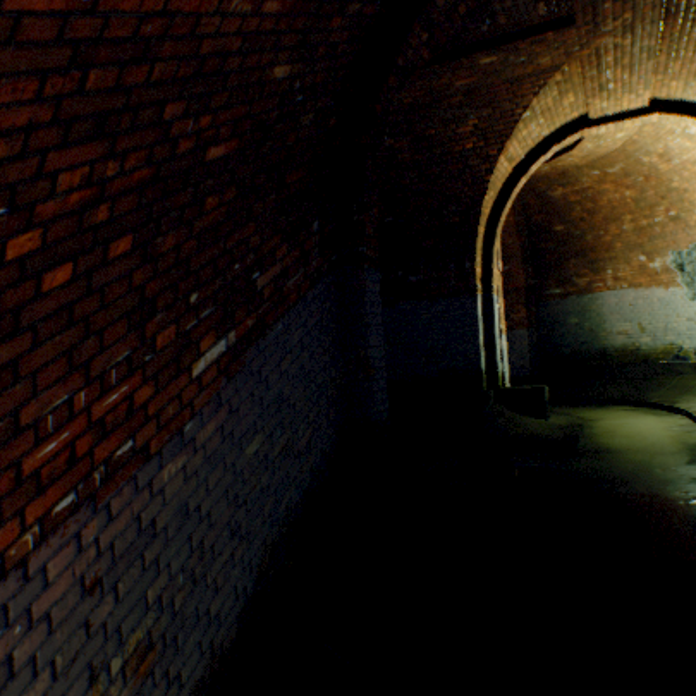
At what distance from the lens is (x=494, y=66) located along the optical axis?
639 cm

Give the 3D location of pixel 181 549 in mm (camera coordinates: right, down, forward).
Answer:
(-837, 1024, 2817)

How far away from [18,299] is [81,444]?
65cm

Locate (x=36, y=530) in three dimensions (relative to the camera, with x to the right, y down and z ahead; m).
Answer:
(-1.18, 0.70, 2.15)

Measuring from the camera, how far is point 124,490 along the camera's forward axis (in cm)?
253

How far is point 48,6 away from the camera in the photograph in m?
1.68

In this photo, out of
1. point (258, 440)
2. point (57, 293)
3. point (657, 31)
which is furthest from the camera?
point (657, 31)

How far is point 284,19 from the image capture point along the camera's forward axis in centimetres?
292

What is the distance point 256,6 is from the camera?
2617mm

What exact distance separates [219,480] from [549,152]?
25.2 feet

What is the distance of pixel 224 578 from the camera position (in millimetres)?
3084

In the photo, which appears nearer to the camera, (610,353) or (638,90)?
(638,90)

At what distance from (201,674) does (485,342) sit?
7132 mm

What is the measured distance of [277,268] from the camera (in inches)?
147

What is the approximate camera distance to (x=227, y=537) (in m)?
3.13

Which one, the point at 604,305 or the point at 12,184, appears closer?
the point at 12,184

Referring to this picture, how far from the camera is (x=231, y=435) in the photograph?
10.6 ft

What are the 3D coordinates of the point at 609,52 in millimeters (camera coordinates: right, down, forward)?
(3010, -3384, 6225)

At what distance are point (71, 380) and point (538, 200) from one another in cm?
1164

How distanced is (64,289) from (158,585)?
145 centimetres

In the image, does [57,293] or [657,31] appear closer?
[57,293]

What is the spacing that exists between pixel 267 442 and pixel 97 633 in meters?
1.42

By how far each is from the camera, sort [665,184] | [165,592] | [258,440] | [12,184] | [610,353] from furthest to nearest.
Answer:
[610,353] → [665,184] → [258,440] → [165,592] → [12,184]
